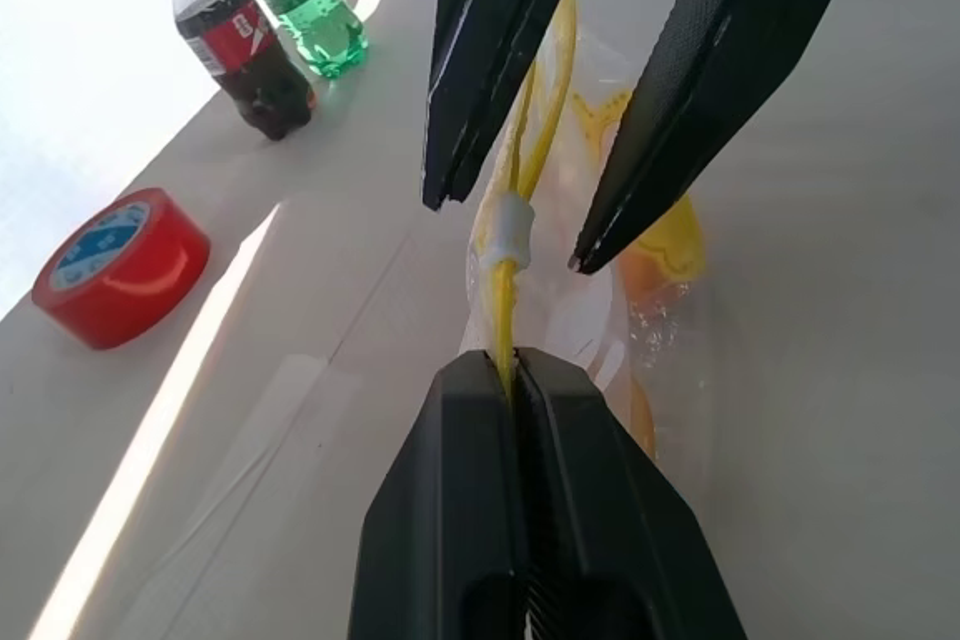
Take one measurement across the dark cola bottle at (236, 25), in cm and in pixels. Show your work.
True size: about 5.8 cm
Endpoints: (195, 53), (260, 10)
Apparent size = sqrt((260 - 195)^2 + (53 - 10)^2) = 78 px
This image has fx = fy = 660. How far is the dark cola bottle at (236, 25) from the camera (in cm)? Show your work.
Depth = focal length * true size / apparent size = 660 * 5.8 / 78 = 49.1 cm
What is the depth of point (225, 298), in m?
0.415
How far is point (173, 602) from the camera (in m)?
0.263
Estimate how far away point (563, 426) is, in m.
0.072
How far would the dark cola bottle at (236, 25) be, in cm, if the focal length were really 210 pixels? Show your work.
Depth = focal length * true size / apparent size = 210 * 5.8 / 78 = 15.6 cm
